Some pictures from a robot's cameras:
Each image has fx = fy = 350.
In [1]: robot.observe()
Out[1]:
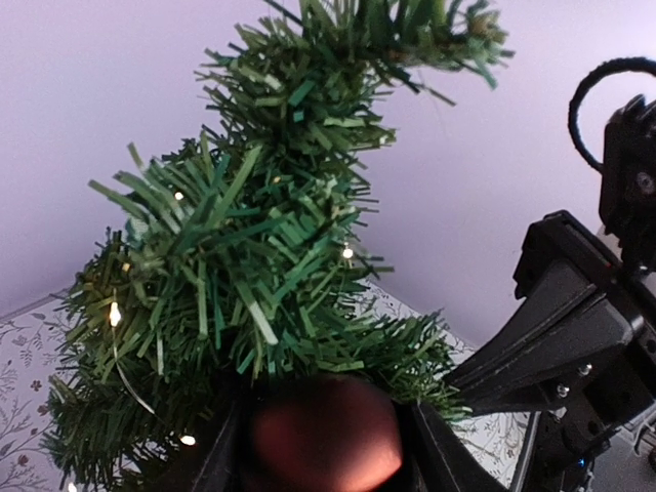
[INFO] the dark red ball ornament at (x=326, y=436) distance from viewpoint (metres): 0.067
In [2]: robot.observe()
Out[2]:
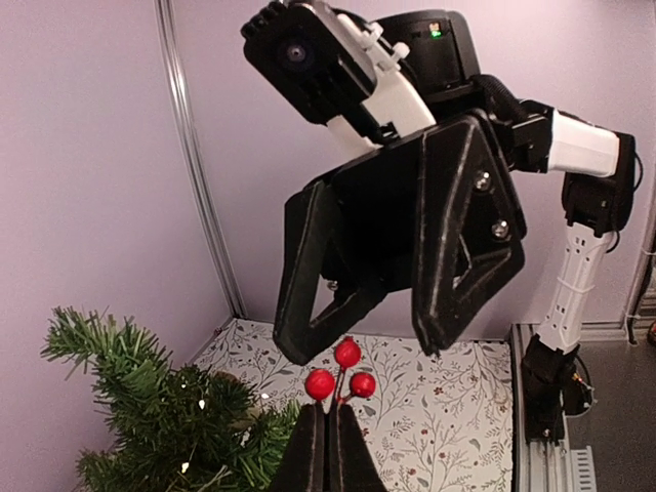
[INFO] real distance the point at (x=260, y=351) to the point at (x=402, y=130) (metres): 0.730
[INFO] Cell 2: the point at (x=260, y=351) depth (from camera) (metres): 0.790
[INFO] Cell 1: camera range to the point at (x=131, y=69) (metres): 0.412
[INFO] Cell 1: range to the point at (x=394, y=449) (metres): 0.070
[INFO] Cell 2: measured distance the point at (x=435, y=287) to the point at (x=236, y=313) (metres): 0.951
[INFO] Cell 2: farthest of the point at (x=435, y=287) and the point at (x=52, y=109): point at (x=52, y=109)
